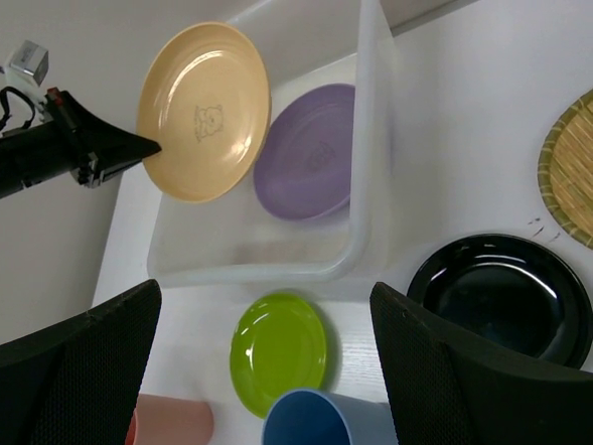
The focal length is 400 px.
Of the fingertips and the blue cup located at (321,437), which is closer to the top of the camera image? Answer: The fingertips are nearer the top of the camera image than the blue cup located at (321,437).
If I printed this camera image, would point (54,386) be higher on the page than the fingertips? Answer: No.
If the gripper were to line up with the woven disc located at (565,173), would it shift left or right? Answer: The answer is right.
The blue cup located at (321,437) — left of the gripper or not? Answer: No.
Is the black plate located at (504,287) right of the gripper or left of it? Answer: Going by the photo, right.
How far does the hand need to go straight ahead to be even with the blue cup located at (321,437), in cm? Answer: Close to 1.3 centimeters.
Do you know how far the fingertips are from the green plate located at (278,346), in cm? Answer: Around 36.2 centimeters to the green plate located at (278,346).
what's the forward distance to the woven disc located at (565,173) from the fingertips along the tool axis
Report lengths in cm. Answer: Around 18.5 centimeters forward.
